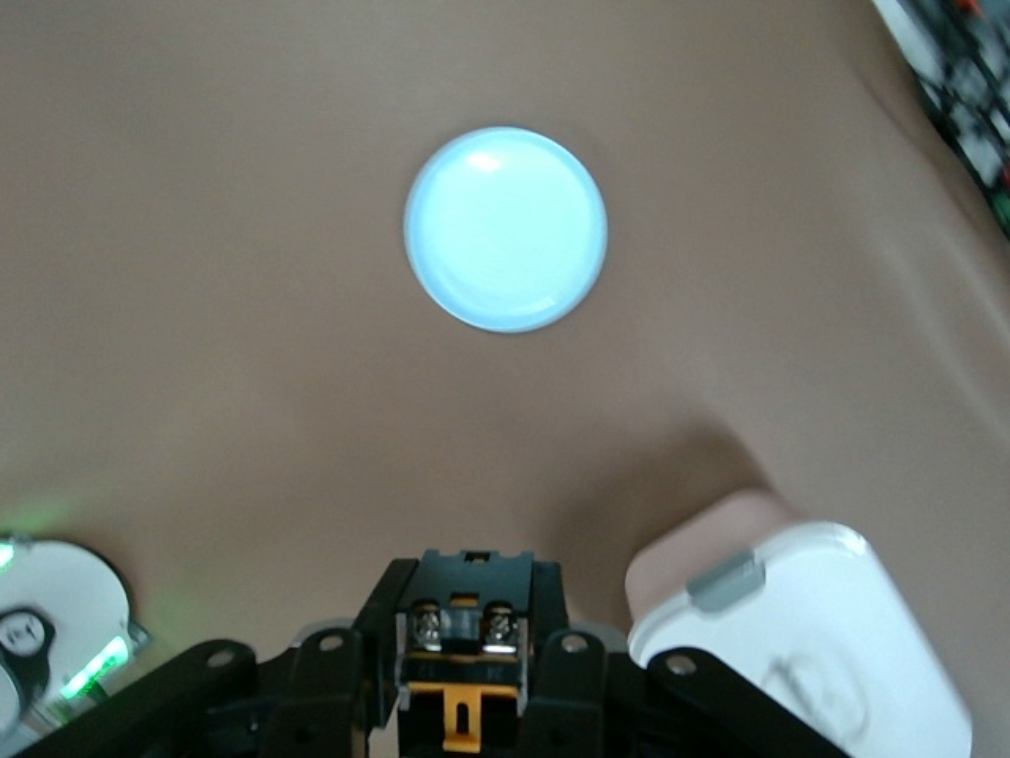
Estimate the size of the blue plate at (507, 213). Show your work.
True size ≈ 19.2 cm
Edge pixels: (433, 157), (578, 302)
Size in pixels = √((578 - 433)² + (302 - 157)²) = 205 px
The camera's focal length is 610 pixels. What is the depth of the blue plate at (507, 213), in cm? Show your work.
Distance = focal length · true size / size in pixels = 610 · 19.2 / 205 = 57.1 cm
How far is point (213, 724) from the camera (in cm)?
10.2
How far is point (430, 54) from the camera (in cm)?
55.3
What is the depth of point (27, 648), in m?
0.56
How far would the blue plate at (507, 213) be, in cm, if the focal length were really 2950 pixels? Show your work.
Distance = focal length · true size / size in pixels = 2950 · 19.2 / 205 = 276.3 cm
